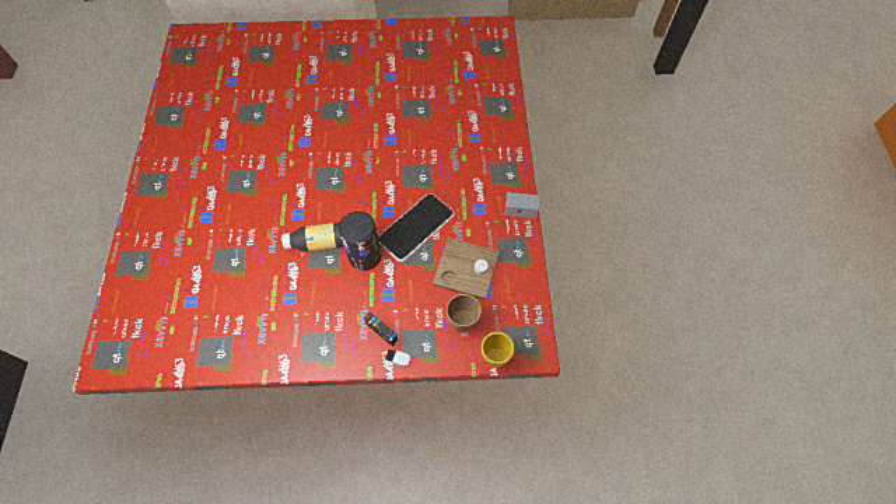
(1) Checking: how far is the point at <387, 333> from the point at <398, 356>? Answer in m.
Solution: ~0.045 meters.
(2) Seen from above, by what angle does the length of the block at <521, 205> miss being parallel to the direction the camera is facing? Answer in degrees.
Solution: ~84 deg.
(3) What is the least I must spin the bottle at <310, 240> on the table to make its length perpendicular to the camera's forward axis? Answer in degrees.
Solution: ~8 deg.
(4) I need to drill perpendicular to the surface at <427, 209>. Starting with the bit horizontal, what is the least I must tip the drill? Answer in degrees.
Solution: ~90 deg.
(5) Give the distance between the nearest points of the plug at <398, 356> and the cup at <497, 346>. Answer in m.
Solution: ~0.128 meters.
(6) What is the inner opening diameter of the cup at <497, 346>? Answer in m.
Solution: ~0.051 meters.
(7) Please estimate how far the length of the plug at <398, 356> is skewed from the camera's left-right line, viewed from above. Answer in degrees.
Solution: ~18 deg.
